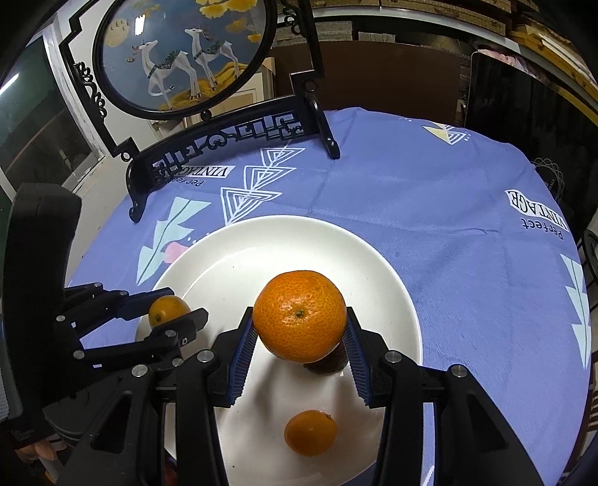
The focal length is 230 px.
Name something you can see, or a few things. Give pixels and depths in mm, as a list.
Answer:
- small tangerine (310, 433): 117 mm
- blue patterned tablecloth (449, 224): 228 mm
- plate (232, 269): 235 mm
- big orange (299, 316): 94 mm

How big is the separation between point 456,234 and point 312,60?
12.63 inches

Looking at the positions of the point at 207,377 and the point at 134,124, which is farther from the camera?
the point at 134,124

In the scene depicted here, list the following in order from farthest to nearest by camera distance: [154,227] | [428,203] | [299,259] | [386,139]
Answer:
[386,139]
[154,227]
[428,203]
[299,259]

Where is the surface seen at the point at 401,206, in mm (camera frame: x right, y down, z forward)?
(123, -58, 257)

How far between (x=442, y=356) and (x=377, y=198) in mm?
197

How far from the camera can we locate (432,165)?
293mm

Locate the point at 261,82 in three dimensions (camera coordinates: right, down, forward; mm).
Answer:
(-183, -809, 851)

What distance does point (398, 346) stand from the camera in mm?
153

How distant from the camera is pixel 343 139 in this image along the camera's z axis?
1.202 feet

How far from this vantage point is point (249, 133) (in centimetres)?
35.5

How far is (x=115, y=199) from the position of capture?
938mm

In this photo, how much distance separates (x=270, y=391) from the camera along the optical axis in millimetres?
164

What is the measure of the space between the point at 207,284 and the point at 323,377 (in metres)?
0.148

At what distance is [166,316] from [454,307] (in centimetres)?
24.4

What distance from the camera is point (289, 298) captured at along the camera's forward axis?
9.9 cm

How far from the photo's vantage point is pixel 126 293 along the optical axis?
13.7cm
